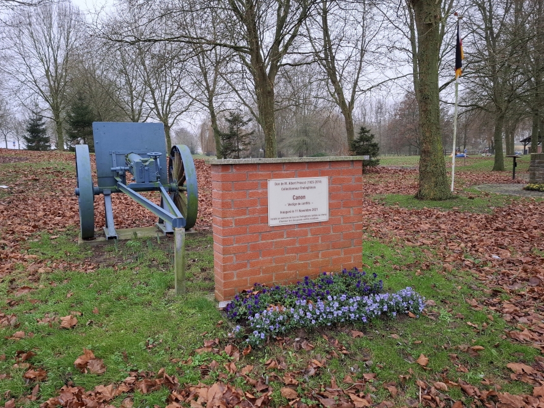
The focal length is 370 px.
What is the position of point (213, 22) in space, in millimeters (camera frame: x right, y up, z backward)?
(-1505, 4691, -9457)

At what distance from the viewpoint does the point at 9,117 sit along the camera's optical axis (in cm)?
4260

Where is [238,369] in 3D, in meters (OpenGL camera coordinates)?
(-0.24, -1.19, -2.65)

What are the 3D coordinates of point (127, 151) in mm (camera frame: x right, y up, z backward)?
(-2472, 900, -6211)

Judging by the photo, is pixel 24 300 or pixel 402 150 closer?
pixel 24 300

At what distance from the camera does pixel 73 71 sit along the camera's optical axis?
27.7 m

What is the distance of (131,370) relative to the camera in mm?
2635

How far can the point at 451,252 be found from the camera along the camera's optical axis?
5.37 metres

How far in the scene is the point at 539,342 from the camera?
3.03 meters

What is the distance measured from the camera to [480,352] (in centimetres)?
291

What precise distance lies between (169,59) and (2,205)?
550 centimetres

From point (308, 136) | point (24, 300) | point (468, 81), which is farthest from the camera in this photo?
point (308, 136)

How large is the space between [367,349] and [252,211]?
1.52 m

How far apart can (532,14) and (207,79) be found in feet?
50.3

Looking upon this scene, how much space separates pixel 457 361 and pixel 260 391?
1.49m

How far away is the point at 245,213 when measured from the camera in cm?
344

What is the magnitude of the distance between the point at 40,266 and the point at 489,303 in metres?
5.25

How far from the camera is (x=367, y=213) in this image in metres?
8.54

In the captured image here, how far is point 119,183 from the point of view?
5848 millimetres

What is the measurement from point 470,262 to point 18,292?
5.40 metres

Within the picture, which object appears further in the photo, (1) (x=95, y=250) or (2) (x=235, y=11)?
(2) (x=235, y=11)

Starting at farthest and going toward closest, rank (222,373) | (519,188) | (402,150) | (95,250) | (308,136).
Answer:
(402,150) > (308,136) > (519,188) > (95,250) > (222,373)

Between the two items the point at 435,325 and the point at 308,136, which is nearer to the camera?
the point at 435,325
